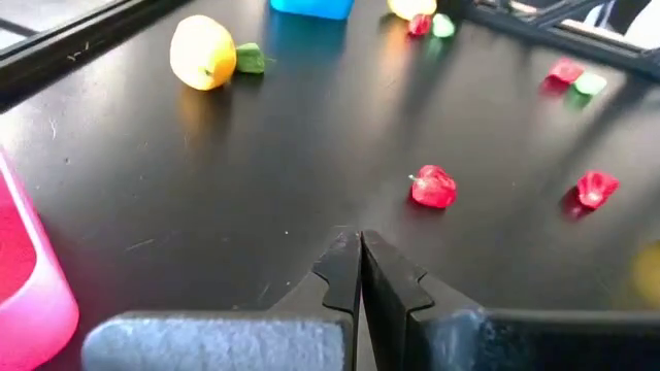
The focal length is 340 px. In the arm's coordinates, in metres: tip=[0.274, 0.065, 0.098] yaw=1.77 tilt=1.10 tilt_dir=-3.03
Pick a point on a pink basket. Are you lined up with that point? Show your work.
Pink basket: pixel (37, 302)
Where the gripper would land if lowered vertically: (322, 342)
Gap right in the picture ≈ -0.124 m
Gap up in the picture ≈ -0.003 m
Picture right, in the arm's axes = (cos(yaw), sin(yaw)) = (cos(1.77), sin(1.77)) = (-0.198, 0.980)
Picture up, in the arm's axes = (-sin(yaw), cos(yaw)) = (-0.980, -0.198)
Move = gap right × picture right + gap up × picture up = -0.124 × (-0.198, 0.980) + (-0.003) × (-0.980, -0.198) = (0.027, -0.121) m
Target = tip + move = (0.274, 0.065) + (0.027, -0.121) = (0.301, -0.056) m
Length of the move = √(0.027² + (-0.121)²) = 0.124 m
Lined up (within 0.02 m)? 0.124 ≥ 0.02, so no
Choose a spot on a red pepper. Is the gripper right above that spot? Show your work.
Red pepper: pixel (434, 184)
Where the gripper would land if lowered vertically: (322, 342)
Gap right in the picture ≈ 0.081 m
Gap up in the picture ≈ 0.112 m
Picture right, in the arm's axes = (cos(yaw), sin(yaw)) = (cos(1.77), sin(1.77)) = (-0.198, 0.980)
Picture up, in the arm's axes = (-sin(yaw), cos(yaw)) = (-0.980, -0.198)
Move = gap right × picture right + gap up × picture up = 0.081 × (-0.198, 0.980) + 0.112 × (-0.980, -0.198) = (-0.126, 0.057) m
Target = tip + move = (0.274, 0.065) + (-0.126, 0.057) = (0.148, 0.122) m
Length of the move = √((-0.126)² + 0.057²) = 0.138 m
Lined up (within 0.02 m)? 0.138 ≥ 0.02, so no
